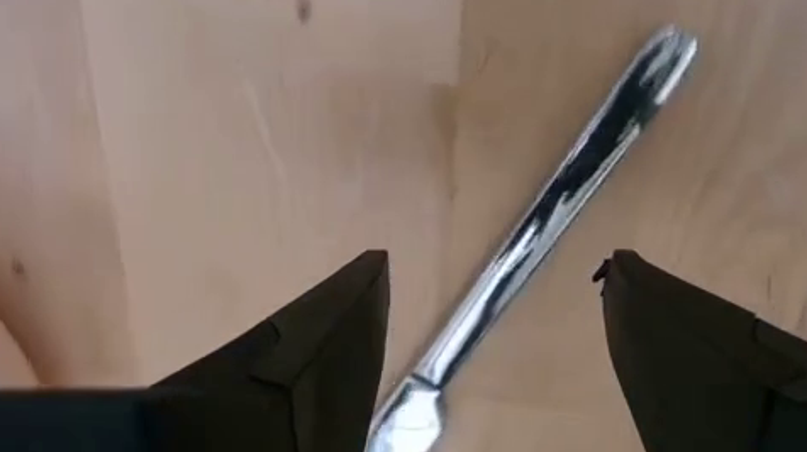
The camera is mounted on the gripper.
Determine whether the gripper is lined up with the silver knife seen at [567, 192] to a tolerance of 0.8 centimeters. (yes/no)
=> No
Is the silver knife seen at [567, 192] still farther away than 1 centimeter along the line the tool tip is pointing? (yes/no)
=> Yes
